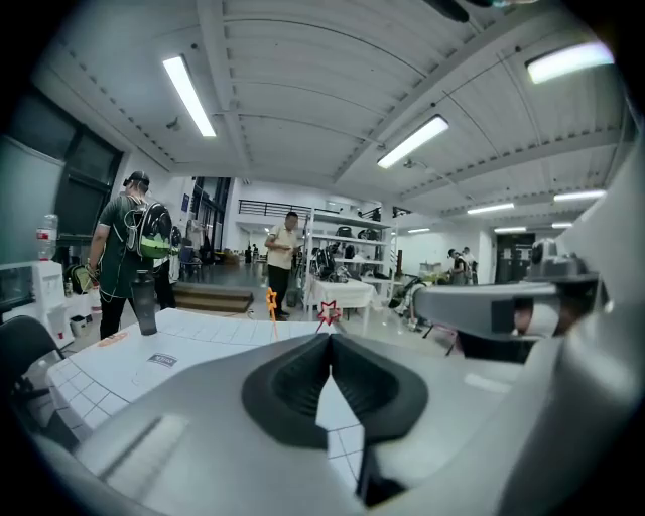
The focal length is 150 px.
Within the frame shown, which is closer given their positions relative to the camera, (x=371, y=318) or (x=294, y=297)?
(x=371, y=318)

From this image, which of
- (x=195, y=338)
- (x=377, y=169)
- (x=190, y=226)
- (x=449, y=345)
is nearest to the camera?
(x=195, y=338)

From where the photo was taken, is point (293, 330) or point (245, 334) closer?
point (245, 334)

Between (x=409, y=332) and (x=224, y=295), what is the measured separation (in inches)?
130.58

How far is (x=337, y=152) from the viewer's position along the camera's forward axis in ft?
7.85

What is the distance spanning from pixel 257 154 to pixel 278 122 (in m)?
0.99

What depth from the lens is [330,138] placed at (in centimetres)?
203.4

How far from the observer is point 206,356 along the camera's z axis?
32.5 centimetres

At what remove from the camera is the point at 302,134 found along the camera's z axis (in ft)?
6.40

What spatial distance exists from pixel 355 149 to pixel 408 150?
978mm

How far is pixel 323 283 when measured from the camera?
1.68 meters

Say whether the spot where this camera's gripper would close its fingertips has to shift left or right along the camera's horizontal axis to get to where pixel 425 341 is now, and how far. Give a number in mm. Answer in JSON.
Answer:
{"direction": "right", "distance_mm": 1379}

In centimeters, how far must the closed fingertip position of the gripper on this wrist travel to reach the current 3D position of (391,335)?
236.8

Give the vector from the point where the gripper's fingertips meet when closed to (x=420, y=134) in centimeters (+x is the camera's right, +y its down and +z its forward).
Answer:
(106.8, -148.3, 118.5)

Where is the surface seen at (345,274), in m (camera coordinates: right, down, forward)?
(0.220, 0.205, 1.863)

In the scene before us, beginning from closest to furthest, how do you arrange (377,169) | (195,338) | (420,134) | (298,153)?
1. (195,338)
2. (420,134)
3. (298,153)
4. (377,169)

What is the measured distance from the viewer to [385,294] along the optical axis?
3.54 meters

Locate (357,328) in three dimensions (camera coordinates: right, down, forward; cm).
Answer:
(45.6, 107.2, 218.0)

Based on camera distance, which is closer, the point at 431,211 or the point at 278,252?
the point at 278,252

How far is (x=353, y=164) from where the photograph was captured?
244.4cm

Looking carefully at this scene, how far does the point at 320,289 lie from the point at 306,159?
2.53 m

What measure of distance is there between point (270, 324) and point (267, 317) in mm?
1975

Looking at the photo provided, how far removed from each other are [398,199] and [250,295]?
172.18 inches

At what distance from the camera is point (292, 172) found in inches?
119.53

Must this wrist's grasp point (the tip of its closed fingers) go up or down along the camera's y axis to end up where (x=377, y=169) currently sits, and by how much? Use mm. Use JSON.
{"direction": "up", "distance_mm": 1900}

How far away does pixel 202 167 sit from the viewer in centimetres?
235.5

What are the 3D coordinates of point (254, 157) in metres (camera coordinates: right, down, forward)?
(-1.435, -1.981, 2.500)
